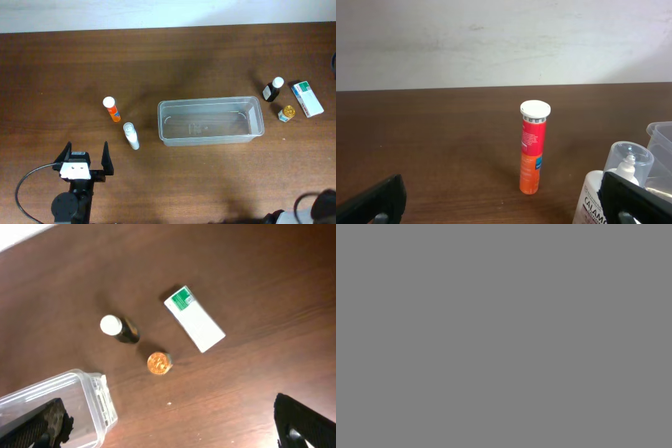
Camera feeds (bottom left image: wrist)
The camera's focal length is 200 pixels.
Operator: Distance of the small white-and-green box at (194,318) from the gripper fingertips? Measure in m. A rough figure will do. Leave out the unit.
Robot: 0.31
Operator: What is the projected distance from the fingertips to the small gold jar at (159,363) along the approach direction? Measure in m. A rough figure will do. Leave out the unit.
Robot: 0.24
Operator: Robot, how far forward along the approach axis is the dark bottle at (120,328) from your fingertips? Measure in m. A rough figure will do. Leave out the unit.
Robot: 0.22
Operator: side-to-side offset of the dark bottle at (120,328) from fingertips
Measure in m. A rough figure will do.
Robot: 0.07 to the left
